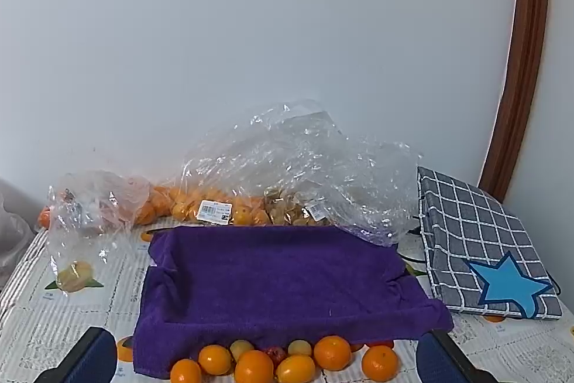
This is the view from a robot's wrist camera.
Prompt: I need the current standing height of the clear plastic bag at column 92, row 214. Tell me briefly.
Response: It's 3.5 in tall.

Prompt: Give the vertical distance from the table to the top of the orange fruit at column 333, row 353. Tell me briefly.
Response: Its top is 1.0 in up.

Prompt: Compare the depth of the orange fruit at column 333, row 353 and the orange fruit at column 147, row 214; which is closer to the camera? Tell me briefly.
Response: The closer one is the orange fruit at column 333, row 353.

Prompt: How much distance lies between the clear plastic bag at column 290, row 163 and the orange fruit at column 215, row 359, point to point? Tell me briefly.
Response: Looks like 15.7 in.

